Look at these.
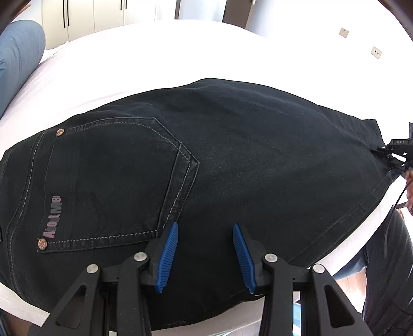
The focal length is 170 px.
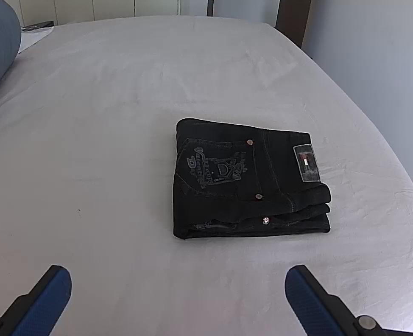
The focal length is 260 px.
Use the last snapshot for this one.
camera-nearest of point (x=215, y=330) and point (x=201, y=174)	point (x=215, y=330)
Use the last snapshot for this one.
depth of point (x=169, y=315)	0.274 meters
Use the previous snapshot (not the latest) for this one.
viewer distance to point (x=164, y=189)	0.129 meters
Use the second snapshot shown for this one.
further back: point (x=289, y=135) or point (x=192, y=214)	point (x=289, y=135)
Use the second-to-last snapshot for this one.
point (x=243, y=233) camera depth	0.100 meters
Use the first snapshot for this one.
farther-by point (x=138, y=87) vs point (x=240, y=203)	0.126 meters
